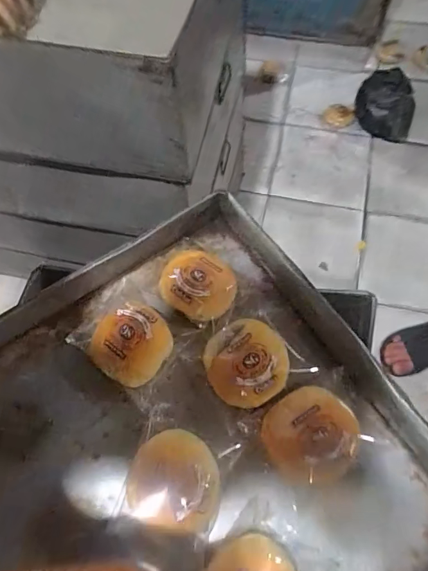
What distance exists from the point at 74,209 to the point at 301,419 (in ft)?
1.937

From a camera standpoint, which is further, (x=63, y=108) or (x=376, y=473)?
(x=63, y=108)

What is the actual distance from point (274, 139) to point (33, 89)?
0.979 metres

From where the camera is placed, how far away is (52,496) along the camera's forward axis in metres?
0.447

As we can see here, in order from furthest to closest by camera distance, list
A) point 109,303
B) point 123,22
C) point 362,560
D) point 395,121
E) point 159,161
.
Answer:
point 395,121 > point 123,22 > point 159,161 > point 109,303 > point 362,560

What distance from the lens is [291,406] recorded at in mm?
442

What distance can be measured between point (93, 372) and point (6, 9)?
2.155 ft

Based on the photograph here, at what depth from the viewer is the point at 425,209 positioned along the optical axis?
1.428 meters

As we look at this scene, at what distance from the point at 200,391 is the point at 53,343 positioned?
0.188m

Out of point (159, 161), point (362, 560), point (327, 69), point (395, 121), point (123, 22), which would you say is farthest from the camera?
point (327, 69)

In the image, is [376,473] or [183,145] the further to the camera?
[183,145]

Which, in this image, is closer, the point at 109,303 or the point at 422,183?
the point at 109,303

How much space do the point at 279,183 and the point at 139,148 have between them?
799 mm

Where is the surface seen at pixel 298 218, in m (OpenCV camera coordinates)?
(0.266, -0.211, 1.300)

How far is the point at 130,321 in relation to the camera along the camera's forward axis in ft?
1.539

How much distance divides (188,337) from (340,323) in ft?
0.575

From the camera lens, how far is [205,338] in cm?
48.4

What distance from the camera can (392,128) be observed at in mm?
1328

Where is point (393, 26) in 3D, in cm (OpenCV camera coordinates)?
(65.6, -94.7, 151.0)

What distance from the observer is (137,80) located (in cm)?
49.3

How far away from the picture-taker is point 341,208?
1280 mm

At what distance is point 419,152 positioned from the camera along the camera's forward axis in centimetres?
136.8

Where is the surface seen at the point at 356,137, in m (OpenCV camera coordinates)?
(0.470, -0.487, 1.365)
